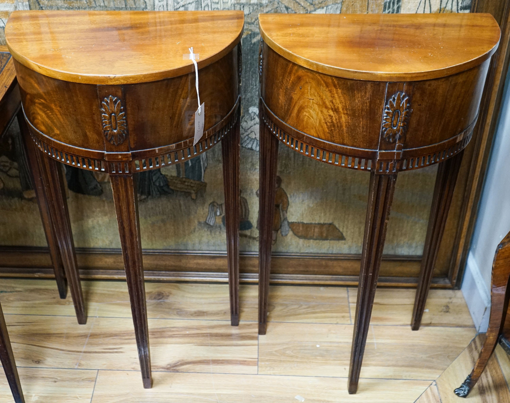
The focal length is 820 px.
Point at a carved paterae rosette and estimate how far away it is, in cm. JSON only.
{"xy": [396, 116], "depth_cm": 136.1}
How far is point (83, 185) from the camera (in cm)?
188.2
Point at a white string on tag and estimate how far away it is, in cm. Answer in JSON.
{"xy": [196, 76], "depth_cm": 138.1}
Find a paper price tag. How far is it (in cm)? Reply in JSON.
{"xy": [199, 123], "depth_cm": 143.8}
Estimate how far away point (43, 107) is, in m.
1.412
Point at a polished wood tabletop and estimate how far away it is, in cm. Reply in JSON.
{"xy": [119, 43], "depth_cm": 144.0}
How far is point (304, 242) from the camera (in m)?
1.973
